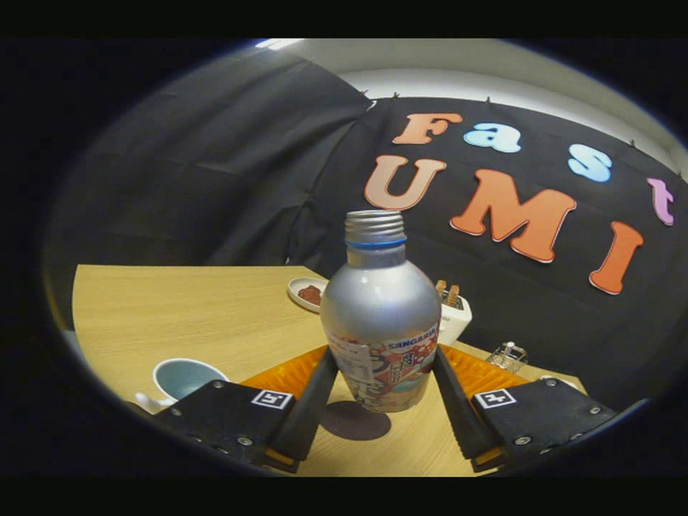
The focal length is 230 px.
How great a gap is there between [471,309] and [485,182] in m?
0.469

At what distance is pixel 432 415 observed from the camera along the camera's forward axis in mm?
269

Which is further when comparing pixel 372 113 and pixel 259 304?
pixel 372 113

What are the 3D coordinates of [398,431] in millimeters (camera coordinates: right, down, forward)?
(63, 270, 228)

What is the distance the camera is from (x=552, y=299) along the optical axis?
18.81 inches

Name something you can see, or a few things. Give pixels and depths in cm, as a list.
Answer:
- uncapped silver aluminium bottle [381,314]: 9.6 cm
- round dark coaster [354,419]: 23.9 cm

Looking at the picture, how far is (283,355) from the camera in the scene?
351 millimetres

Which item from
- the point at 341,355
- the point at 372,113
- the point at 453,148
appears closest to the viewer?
the point at 341,355

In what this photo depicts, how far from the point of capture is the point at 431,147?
2.335 feet

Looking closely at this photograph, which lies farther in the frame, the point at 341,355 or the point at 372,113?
the point at 372,113

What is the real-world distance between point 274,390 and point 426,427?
11.77 inches

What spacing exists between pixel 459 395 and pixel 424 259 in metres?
0.702

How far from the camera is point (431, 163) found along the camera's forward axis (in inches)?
28.18

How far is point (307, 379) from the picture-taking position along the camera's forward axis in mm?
104

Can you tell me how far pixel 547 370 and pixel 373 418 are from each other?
658 millimetres

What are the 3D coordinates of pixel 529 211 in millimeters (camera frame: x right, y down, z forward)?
(538, -168, 523)

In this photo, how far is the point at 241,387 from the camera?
3.22 inches

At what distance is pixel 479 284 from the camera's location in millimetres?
629
